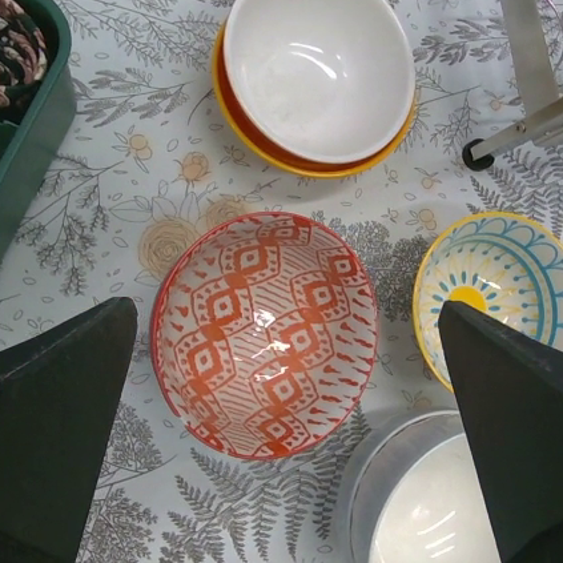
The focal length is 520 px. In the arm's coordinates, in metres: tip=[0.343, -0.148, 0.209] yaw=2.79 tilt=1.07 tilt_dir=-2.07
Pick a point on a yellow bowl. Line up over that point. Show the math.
Yellow bowl: pixel (236, 116)
Where the gripper would land: (224, 325)
Error right in the image: about 0.003 m
Error up in the image: about 0.117 m
Image right, in the arm's axes = (cos(yaw), sin(yaw)) = (cos(2.79), sin(2.79)) = (-0.939, 0.344)
Image up, in the arm's axes = (-sin(yaw), cos(yaw)) = (-0.344, -0.939)
Move = error right * image right + error up * image up = 0.003 * (-0.939, 0.344) + 0.117 * (-0.344, -0.939) = (-0.043, -0.109) m
Target = tip + move = (0.343, -0.148) + (-0.043, -0.109) = (0.300, -0.257) m
Length of the move = sqrt((-0.043)^2 + (-0.109)^2) = 0.117 m
Already lined up (within 0.02 m)? 0.117 >= 0.02, so no
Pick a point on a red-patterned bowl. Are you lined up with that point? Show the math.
Red-patterned bowl: pixel (265, 313)
Where the gripper would land: (224, 325)
Error right in the image: about 0.024 m
Error up in the image: about 0.007 m
Image right, in the arm's axes = (cos(yaw), sin(yaw)) = (cos(2.79), sin(2.79)) = (-0.939, 0.344)
Image up, in the arm's axes = (-sin(yaw), cos(yaw)) = (-0.344, -0.939)
Move = error right * image right + error up * image up = 0.024 * (-0.939, 0.344) + 0.007 * (-0.344, -0.939) = (-0.025, 0.002) m
Target = tip + move = (0.343, -0.148) + (-0.025, 0.002) = (0.318, -0.146) m
Length of the move = sqrt((-0.025)^2 + 0.002^2) = 0.025 m
Lined up (within 0.02 m)? 0.025 >= 0.02, so no
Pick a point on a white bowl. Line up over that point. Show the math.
White bowl: pixel (316, 49)
Where the gripper would land: (224, 325)
Error right in the image: about 0.056 m
Error up in the image: about 0.177 m
Image right, in the arm's axes = (cos(yaw), sin(yaw)) = (cos(2.79), sin(2.79)) = (-0.939, 0.344)
Image up, in the arm's axes = (-sin(yaw), cos(yaw)) = (-0.344, -0.939)
Move = error right * image right + error up * image up = 0.056 * (-0.939, 0.344) + 0.177 * (-0.344, -0.939) = (-0.113, -0.147) m
Target = tip + move = (0.343, -0.148) + (-0.113, -0.147) = (0.230, -0.295) m
Length of the move = sqrt((-0.113)^2 + (-0.147)^2) = 0.185 m
Already lined up (within 0.02 m)? 0.185 >= 0.02, so no
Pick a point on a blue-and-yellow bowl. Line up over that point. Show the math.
Blue-and-yellow bowl: pixel (498, 262)
Where the gripper would land: (224, 325)
Error right in the image: about 0.190 m
Error up in the image: about 0.045 m
Image right, in the arm's axes = (cos(yaw), sin(yaw)) = (cos(2.79), sin(2.79)) = (-0.939, 0.344)
Image up, in the arm's axes = (-sin(yaw), cos(yaw)) = (-0.344, -0.939)
Move = error right * image right + error up * image up = 0.190 * (-0.939, 0.344) + 0.045 * (-0.344, -0.939) = (-0.194, 0.023) m
Target = tip + move = (0.343, -0.148) + (-0.194, 0.023) = (0.149, -0.125) m
Length of the move = sqrt((-0.194)^2 + 0.023^2) = 0.195 m
Already lined up (within 0.02 m)? 0.195 >= 0.02, so no
